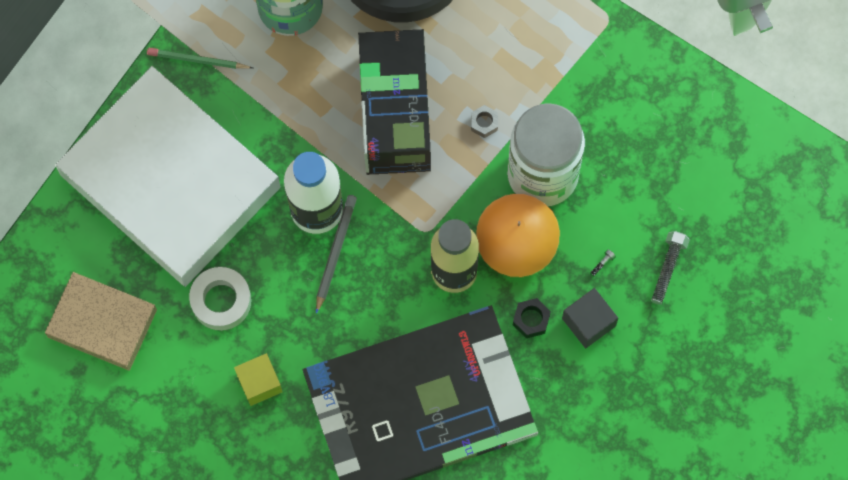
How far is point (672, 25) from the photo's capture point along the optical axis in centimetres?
319.0

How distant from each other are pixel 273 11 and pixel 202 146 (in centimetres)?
14.6

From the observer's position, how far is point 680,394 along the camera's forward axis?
2317mm

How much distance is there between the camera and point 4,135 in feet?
10.361

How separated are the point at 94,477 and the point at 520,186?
0.485 metres

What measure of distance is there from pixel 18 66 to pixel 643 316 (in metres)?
1.158

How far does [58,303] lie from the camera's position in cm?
232.4

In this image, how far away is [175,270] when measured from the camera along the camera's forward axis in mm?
2314

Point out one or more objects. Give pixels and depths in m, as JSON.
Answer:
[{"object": "box", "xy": [168, 176], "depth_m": 2.338}, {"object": "bolt", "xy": [669, 264], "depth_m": 2.336}]

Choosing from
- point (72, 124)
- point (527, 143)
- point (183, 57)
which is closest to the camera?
point (527, 143)

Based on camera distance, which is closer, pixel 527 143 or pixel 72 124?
pixel 527 143

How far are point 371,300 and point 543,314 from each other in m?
0.165

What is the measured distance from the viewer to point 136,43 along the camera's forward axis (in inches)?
125.56

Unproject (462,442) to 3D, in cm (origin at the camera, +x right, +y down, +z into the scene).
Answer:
(3.6, 18.9, 229.2)

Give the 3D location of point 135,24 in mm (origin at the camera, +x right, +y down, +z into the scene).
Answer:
(-375, -280, 3196)

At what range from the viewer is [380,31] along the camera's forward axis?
7.675 ft

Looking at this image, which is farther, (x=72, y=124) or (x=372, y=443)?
(x=72, y=124)

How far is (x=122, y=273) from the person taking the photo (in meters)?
2.353
